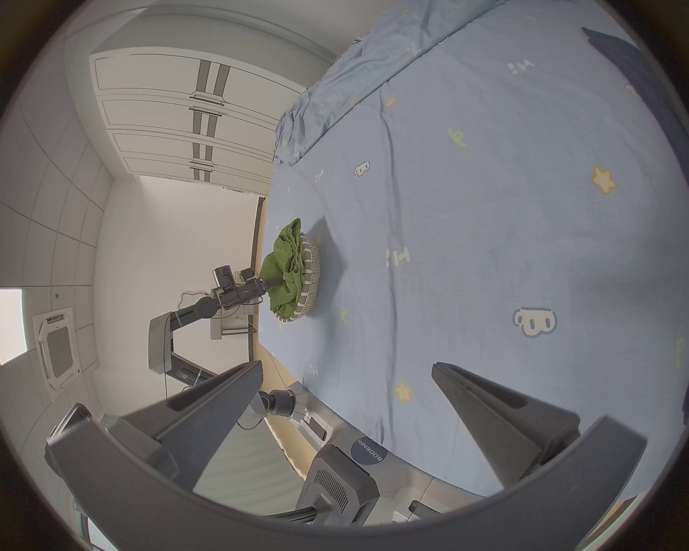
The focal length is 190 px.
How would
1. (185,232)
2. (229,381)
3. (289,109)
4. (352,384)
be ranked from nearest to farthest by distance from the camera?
1. (229,381)
2. (352,384)
3. (289,109)
4. (185,232)

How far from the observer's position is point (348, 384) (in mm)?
394

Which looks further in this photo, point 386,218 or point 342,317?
point 342,317

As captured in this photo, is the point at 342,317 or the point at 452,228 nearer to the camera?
the point at 452,228

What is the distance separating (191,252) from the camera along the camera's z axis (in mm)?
2535

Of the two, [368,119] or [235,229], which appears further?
[235,229]

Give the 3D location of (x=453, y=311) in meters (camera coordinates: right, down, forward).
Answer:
(0.157, 0.050, 0.238)

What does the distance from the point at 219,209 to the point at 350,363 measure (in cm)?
348.0

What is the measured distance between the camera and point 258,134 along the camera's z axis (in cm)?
113.9

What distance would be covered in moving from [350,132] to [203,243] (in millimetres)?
3224

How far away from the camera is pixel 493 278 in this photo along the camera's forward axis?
0.20 m

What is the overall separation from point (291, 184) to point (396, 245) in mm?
689

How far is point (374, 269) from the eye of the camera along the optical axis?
365 millimetres

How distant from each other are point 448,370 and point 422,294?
222 mm

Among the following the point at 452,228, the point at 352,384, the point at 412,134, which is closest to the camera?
the point at 452,228

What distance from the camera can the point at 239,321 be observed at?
2.92 meters

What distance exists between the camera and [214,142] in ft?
3.68

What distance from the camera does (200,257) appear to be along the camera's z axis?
8.619 feet

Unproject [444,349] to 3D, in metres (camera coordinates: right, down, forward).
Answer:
(0.149, 0.107, 0.240)

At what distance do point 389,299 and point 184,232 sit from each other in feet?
11.54

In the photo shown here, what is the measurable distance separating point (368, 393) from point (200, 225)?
349.9 cm

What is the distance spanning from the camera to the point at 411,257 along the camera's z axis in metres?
0.30

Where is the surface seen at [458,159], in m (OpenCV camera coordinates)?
(0.182, -0.185, 0.234)
